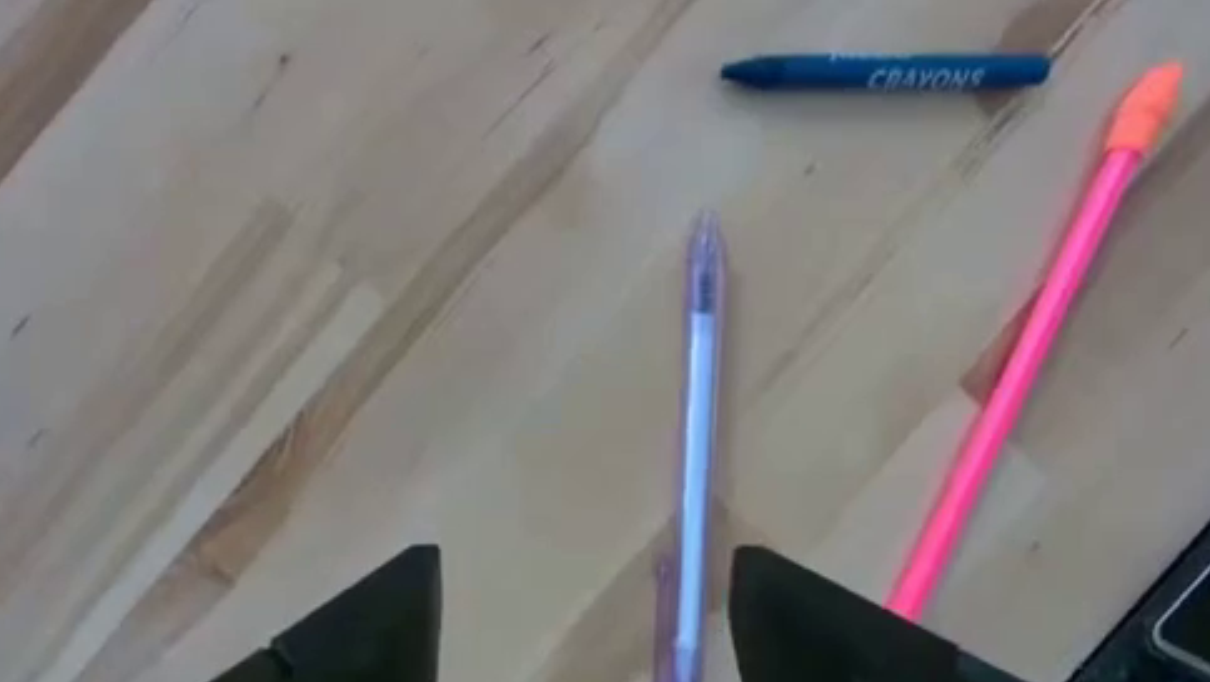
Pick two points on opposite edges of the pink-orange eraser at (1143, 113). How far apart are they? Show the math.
Physical size ≈ 2.7 cm
Endpoints: (1126, 148), (1169, 63)
Apparent size = √((1169 − 1126)² + (148 − 63)²) = 95 px
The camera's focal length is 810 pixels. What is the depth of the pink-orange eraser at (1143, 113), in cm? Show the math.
Distance from the camera = focal length × physical size / apparent size = 810 × 2.7 / 95 = 23.0 cm
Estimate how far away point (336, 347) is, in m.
0.207
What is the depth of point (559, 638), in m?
0.226
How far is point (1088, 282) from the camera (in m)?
0.230
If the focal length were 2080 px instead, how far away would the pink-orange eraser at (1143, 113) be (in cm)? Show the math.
Distance from the camera = focal length × physical size / apparent size = 2080 × 2.7 / 95 = 59.1 cm
